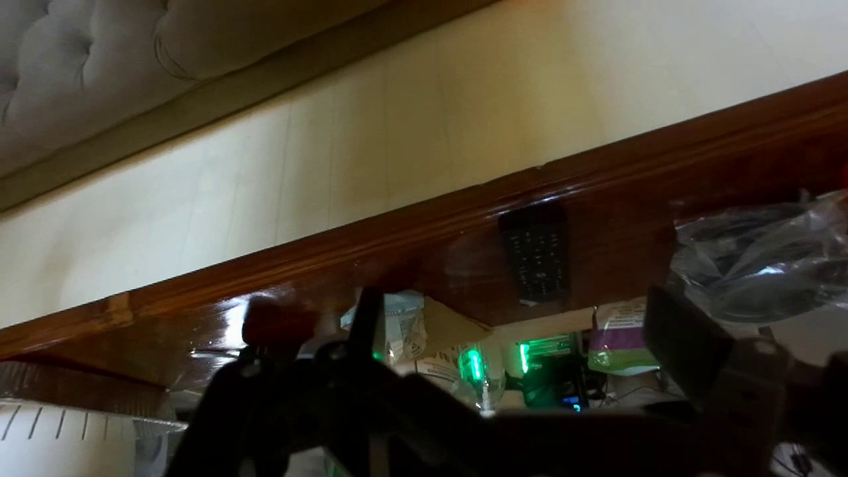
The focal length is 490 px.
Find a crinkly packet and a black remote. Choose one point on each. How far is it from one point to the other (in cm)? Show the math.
Crinkly packet: pixel (406, 318), depth: about 49.8 cm
Black remote: pixel (536, 256), depth: about 45.1 cm
Difference in the image plane: about 13.9 cm
Depth difference = 49.8 - 45.1 = 4.7 cm
Distance = sqrt(difference in the image plane^2 + depth difference^2) = sqrt(13.9^2 + 4.7^2) = 14.7 cm
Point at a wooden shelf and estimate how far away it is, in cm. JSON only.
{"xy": [430, 265], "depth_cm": 48.7}
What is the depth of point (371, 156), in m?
0.619
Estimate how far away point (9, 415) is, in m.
0.613
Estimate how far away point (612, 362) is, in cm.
69.2
